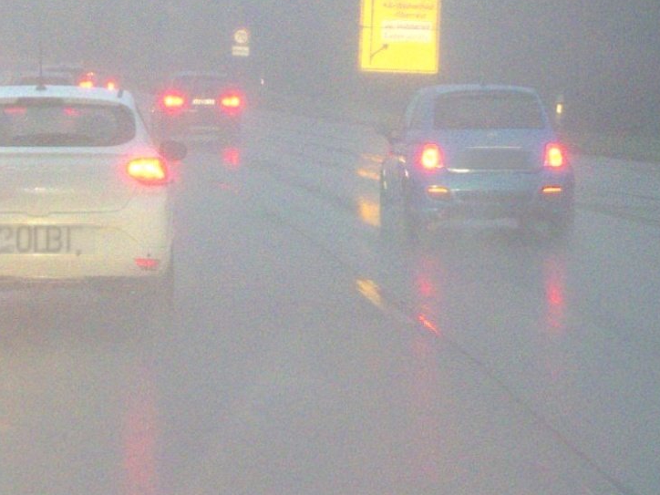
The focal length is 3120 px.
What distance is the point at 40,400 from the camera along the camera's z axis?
18567 mm

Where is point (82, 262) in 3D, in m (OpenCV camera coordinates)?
(-1.47, 0.09, 18.52)

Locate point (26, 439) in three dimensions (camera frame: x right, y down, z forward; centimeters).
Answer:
(-180, 114, 1852)

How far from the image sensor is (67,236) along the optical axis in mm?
18514

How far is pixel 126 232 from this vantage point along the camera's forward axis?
18591 mm

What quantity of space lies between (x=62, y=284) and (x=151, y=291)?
0.53m

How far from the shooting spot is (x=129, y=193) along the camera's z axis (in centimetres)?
1862

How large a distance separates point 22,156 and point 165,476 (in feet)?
6.81

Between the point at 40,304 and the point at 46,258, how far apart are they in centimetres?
29

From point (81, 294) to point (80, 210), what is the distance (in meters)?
0.51

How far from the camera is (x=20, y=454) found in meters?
18.6

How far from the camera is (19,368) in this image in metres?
18.5

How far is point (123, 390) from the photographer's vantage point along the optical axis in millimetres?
18602

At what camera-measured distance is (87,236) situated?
18.6 metres

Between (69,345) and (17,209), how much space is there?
0.86 meters

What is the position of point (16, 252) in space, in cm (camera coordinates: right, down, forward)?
(-186, 3, 1850)

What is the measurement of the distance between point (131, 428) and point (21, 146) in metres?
1.79

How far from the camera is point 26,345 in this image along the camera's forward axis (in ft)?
60.8
